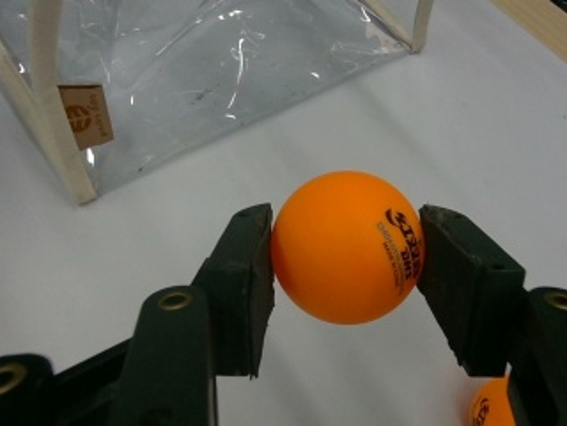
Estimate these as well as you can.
Depth estimate for the orange ping-pong ball at (330, 240), please. Roughly is fine. Answer in a sentence.

The depth of the orange ping-pong ball at (330, 240) is 3 inches.

Guess how far the spot at pixel (427, 409) is from the lens. Roughly is fine. Answer in a sentence.

Seen from the camera, the spot at pixel (427, 409) lies at a depth of 7 inches.

Is the camera more than 10 inches away from the small tag at (84, 114)? Reply YES or NO.

NO

